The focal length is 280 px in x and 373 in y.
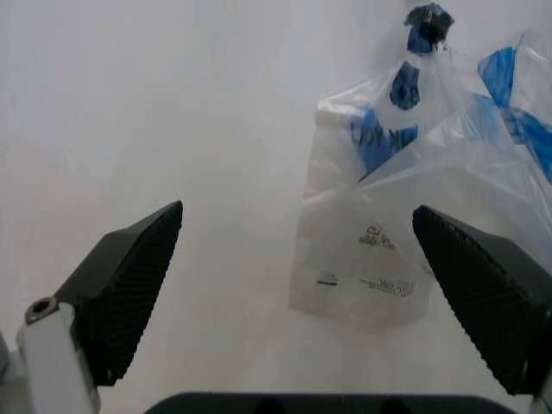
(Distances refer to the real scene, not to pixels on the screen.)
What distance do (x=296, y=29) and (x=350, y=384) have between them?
483 mm

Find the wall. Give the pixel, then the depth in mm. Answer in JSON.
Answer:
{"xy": [293, 210], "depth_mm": 488}

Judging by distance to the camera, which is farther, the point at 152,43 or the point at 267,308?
the point at 267,308

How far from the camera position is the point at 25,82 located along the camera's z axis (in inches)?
16.58

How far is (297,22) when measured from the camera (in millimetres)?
437

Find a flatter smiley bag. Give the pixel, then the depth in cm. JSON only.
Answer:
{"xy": [362, 249], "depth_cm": 49.2}

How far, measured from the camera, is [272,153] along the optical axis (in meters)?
0.470

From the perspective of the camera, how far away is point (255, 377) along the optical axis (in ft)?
1.803

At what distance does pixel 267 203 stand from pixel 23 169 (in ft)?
1.287

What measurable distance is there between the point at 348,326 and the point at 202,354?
275mm

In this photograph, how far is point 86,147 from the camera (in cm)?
44.4

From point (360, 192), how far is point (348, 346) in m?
0.218

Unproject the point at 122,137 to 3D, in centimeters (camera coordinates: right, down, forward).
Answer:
(-24.1, -8.6, 44.6)

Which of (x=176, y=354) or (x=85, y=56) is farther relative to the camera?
(x=176, y=354)

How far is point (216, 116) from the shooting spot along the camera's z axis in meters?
0.451

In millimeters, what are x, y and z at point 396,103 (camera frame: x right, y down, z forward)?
(202, -130, 461)

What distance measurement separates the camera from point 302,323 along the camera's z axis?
53.0cm

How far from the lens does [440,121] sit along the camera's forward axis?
1.471 ft
